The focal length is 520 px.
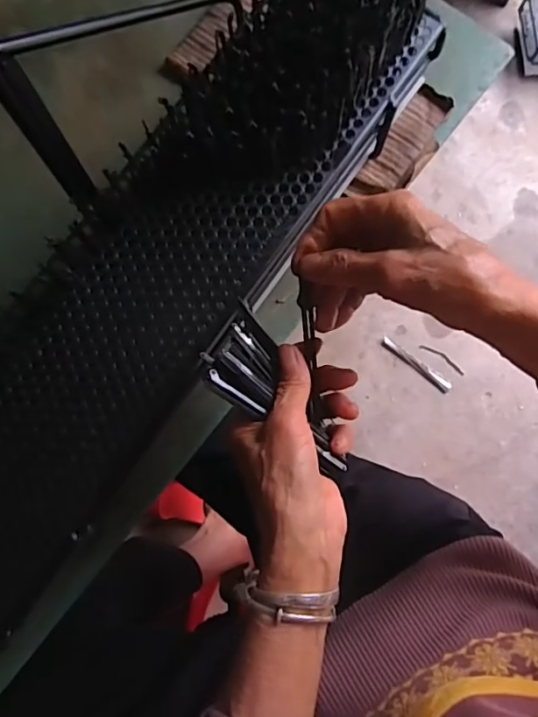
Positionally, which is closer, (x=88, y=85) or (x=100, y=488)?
(x=100, y=488)

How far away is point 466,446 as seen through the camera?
1.068 meters

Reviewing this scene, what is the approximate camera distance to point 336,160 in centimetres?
42.3

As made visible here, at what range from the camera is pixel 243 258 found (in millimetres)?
405

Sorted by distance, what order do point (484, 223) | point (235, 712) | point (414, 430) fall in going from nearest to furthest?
point (235, 712) → point (414, 430) → point (484, 223)

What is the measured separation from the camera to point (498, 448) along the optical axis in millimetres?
1101

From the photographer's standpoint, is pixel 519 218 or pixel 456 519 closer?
pixel 456 519

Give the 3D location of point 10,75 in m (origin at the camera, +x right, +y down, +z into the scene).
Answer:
(-0.138, -0.151, 0.277)

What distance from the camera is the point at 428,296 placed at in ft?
0.987

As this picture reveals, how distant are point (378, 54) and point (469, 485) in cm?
85.5

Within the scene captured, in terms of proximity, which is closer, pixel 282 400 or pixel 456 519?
pixel 282 400

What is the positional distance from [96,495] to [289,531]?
0.553 ft

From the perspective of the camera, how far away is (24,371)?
1.266 feet

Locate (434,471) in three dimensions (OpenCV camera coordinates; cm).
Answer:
(33.4, 22.9, 104.4)

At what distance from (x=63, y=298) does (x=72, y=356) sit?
4.6cm

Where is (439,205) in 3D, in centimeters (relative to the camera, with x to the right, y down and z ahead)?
(38.9, -35.0, 118.6)

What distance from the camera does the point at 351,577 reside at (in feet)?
1.446

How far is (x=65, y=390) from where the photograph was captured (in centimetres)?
38.5

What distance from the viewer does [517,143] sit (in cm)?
121.4

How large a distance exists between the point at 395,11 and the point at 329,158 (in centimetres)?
11.8

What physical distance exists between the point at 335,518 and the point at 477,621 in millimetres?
158

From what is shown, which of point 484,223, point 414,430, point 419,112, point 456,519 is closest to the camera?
point 456,519

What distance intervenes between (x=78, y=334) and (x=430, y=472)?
33.22 inches
